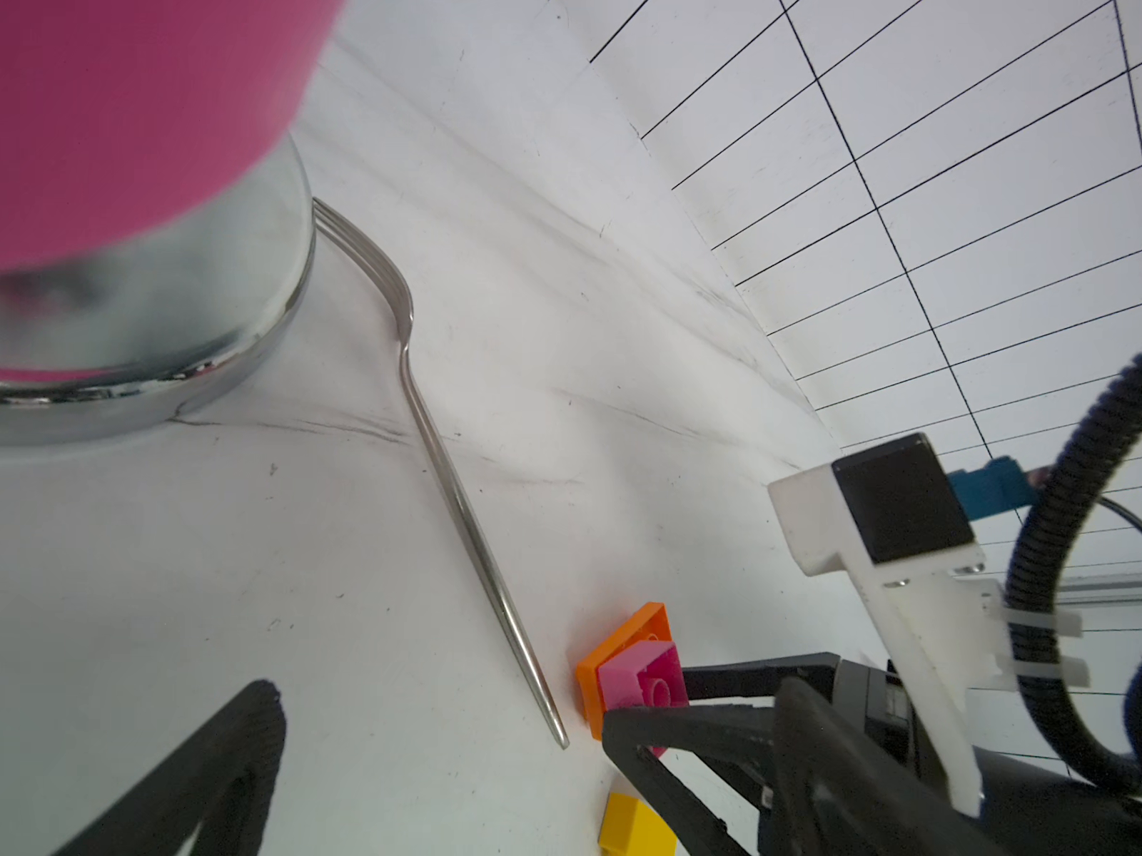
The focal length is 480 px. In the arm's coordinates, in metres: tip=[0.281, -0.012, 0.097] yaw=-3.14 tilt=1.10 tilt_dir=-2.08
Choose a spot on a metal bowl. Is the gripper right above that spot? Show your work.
Metal bowl: pixel (111, 355)
Spot straight below the gripper: (341, 687)
Error right in the picture ≈ -0.078 m
Error up in the picture ≈ 0.070 m
Picture right, in the arm's axes = (cos(yaw), sin(yaw)) = (cos(-3.14), sin(-3.14)) = (-1.000, -0.002)
Picture up, in the arm's axes = (-sin(yaw), cos(yaw)) = (0.002, -1.000)
Move = error right × picture right + error up × picture up = -0.078 × (-1.000, -0.002) + 0.070 × (0.002, -1.000) = (0.078, -0.070) m
Goal = tip + move = (0.281, -0.012) + (0.078, -0.070) = (0.359, -0.082) m
Length of the move = √(0.078² + (-0.070)²) = 0.105 m
Lined up (within 0.02 m)? 0.105 ≥ 0.02, so no
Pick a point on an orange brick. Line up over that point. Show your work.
Orange brick: pixel (619, 651)
Spot straight below the gripper: (341, 687)
Error right in the picture ≈ 0.116 m
Error up in the picture ≈ 0.011 m
Picture right, in the arm's axes = (cos(yaw), sin(yaw)) = (cos(-3.14), sin(-3.14)) = (-1.000, -0.002)
Picture up, in the arm's axes = (-sin(yaw), cos(yaw)) = (0.002, -1.000)
Move = error right × picture right + error up × picture up = 0.116 × (-1.000, -0.002) + 0.011 × (0.002, -1.000) = (-0.116, -0.011) m
Goal = tip + move = (0.281, -0.012) + (-0.116, -0.011) = (0.165, -0.023) m
Length of the move = √((-0.116)² + (-0.011)²) = 0.117 m
Lined up before moving (within 0.02 m)? 0.117 ≥ 0.02, so no
